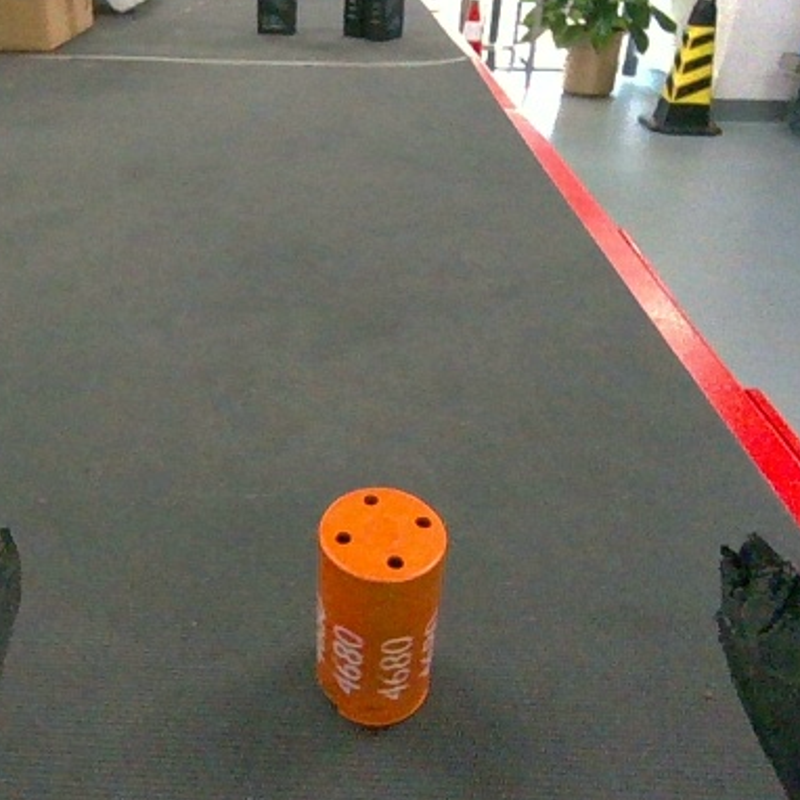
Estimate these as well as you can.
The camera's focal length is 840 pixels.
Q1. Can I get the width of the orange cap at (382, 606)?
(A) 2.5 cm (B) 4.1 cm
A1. (B)

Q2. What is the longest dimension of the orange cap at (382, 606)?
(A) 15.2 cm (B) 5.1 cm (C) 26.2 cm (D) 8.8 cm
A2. (D)

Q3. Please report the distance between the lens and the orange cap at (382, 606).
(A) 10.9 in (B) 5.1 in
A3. (A)

